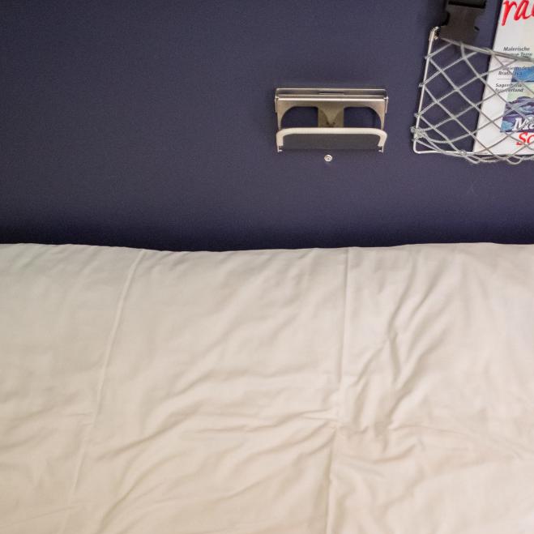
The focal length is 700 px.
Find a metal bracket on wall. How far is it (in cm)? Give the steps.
Position in the image: (330, 118)
Edges: (278, 117), (384, 119)
Size in the image = √((384 - 278)² + (119 - 117)²) = 106 px
Physical size ≈ 16.2 cm
Distance = focal length × physical size / size in the image = 700 × 16.2 / 106 = 107.0 cm
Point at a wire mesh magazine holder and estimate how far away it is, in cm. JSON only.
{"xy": [530, 101], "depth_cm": 106.4}
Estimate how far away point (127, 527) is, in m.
0.884
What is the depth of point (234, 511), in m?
0.892
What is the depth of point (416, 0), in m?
0.976
